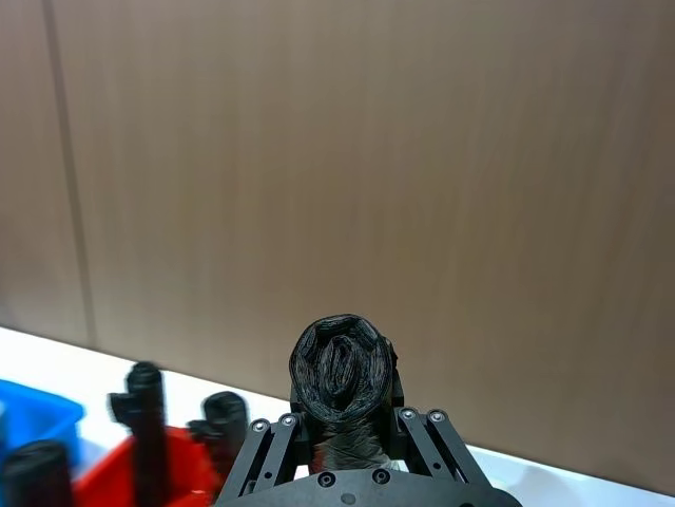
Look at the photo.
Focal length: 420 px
Estimate how far from the lens the point at (285, 442) is.
The camera sees the point at (285, 442) at a depth of 13.1 centimeters.
Which is at less depth: the point at (450, 110) or the point at (47, 99)?
Between the point at (450, 110) and the point at (47, 99), the one more in the foreground is the point at (450, 110).
what's the real distance the point at (47, 99) to the point at (527, 195)
The distance from the point at (47, 99) to the point at (527, 195) is 65.1 centimeters.
